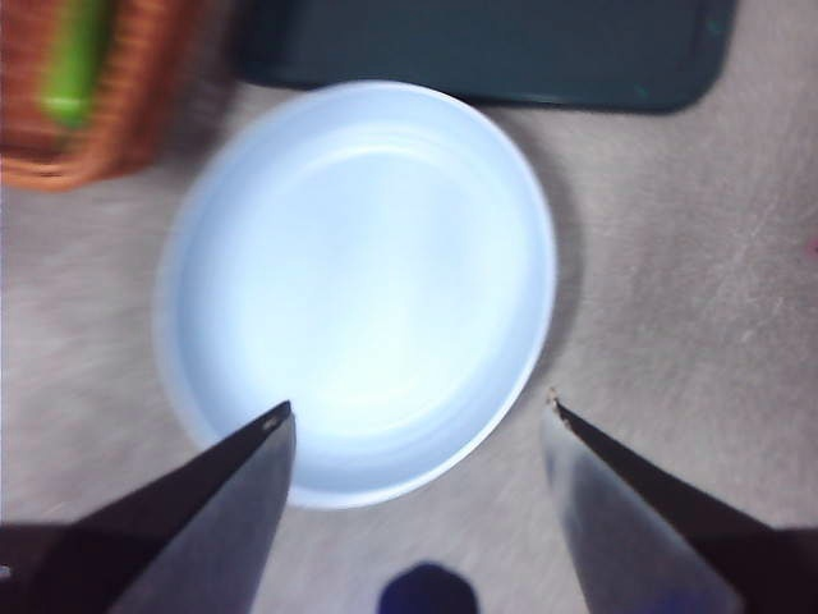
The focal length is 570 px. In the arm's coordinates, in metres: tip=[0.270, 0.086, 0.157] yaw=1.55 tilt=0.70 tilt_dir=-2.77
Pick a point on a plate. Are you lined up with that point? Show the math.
Plate: pixel (511, 192)
Going straight down, the gripper lands at: (516, 455)
Error right in the picture ≈ 0.005 m
Error up in the picture ≈ 0.116 m
Picture right, in the arm's axes = (cos(yaw), sin(yaw)) = (cos(1.55), sin(1.55)) = (0.021, 1.000)
Picture up, in the arm's axes = (-sin(yaw), cos(yaw)) = (-1.000, 0.021)
Move = error right × picture right + error up × picture up = 0.005 × (0.021, 1.000) + 0.116 × (-1.000, 0.021) = (-0.116, 0.007) m
Goal = tip + move = (0.270, 0.086) + (-0.116, 0.007) = (0.154, 0.093) m
Distance to move = √((-0.116)² + 0.007²) = 0.116 m
Lined up (within 0.02 m)? 0.116 ≥ 0.02, so no
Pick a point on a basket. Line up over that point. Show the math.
Basket: pixel (104, 128)
Going straight down, the gripper lands at: (516, 455)
Error right in the picture ≈ -0.191 m
Error up in the picture ≈ 0.155 m
Picture right, in the arm's axes = (cos(yaw), sin(yaw)) = (cos(1.55), sin(1.55)) = (0.021, 1.000)
Picture up, in the arm's axes = (-sin(yaw), cos(yaw)) = (-1.000, 0.021)
Move = error right × picture right + error up × picture up = -0.191 × (0.021, 1.000) + 0.155 × (-1.000, 0.021) = (-0.159, -0.188) m
Goal = tip + move = (0.270, 0.086) + (-0.159, -0.188) = (0.111, -0.102) m
Distance to move = √((-0.159)² + (-0.188)²) = 0.246 m
Lined up before moving (within 0.02 m)? 0.246 ≥ 0.02, so no
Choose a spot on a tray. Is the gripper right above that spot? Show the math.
Tray: pixel (486, 53)
Going straight down, the gripper lands at: (516, 455)
Error right in the picture ≈ -0.007 m
Error up in the picture ≈ 0.198 m
Picture right, in the arm's axes = (cos(yaw), sin(yaw)) = (cos(1.55), sin(1.55)) = (0.021, 1.000)
Picture up, in the arm's axes = (-sin(yaw), cos(yaw)) = (-1.000, 0.021)
Move = error right × picture right + error up × picture up = -0.007 × (0.021, 1.000) + 0.198 × (-1.000, 0.021) = (-0.198, -0.003) m
Goal = tip + move = (0.270, 0.086) + (-0.198, -0.003) = (0.072, 0.083) m
Distance to move = √((-0.198)² + (-0.003)²) = 0.198 m
Lined up (within 0.02 m)? 0.198 ≥ 0.02, so no
